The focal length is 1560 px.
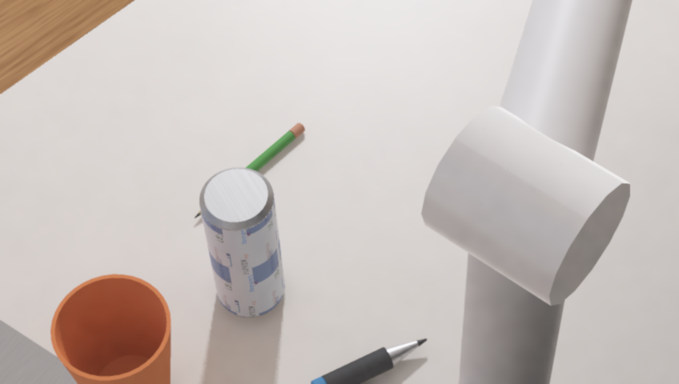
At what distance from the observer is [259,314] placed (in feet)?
3.903

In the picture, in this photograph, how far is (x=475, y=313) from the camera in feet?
2.532

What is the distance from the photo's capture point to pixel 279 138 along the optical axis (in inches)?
50.41

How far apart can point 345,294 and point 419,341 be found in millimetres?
74

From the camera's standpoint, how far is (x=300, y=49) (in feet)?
4.398

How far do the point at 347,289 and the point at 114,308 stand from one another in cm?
18.7

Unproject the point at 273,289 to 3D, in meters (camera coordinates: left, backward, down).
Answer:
(0.050, -1.173, 0.073)

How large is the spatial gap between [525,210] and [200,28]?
72.0cm

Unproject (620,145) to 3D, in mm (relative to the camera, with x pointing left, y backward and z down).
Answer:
(-230, -1274, -38)

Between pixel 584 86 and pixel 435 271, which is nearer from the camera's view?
pixel 584 86

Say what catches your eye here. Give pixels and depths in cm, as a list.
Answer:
- cup (114, 332): 115.0 cm

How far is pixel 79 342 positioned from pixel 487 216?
51.3 centimetres

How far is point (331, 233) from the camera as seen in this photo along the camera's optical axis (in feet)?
4.056

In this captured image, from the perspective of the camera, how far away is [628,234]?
1.226 metres

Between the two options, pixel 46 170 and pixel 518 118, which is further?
pixel 46 170

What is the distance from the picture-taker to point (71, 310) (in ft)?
3.622

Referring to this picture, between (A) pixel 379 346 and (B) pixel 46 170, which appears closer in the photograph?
(A) pixel 379 346

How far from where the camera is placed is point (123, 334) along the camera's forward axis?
1154 mm
